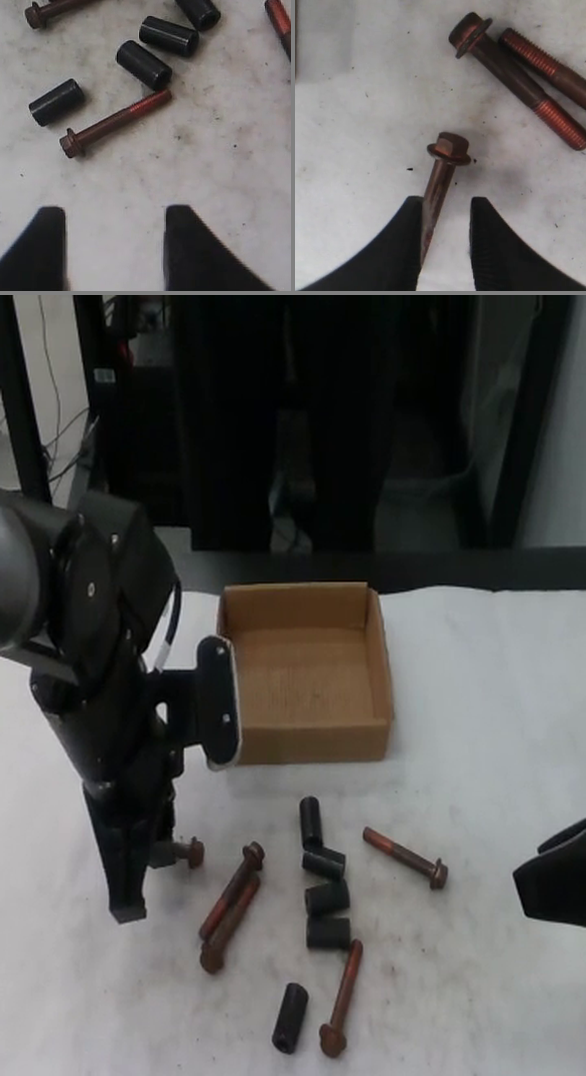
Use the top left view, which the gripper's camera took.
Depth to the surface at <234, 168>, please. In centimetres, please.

The camera is 28.8cm from the surface at <234, 168>.

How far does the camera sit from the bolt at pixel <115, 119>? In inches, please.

Close to 11.9in.

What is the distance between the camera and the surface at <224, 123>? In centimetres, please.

That's 29.6cm.

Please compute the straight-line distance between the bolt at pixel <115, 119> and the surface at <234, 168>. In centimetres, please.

7.6cm

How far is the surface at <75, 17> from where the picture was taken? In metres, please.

It's about 0.342m away.

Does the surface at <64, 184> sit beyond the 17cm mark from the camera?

Yes.

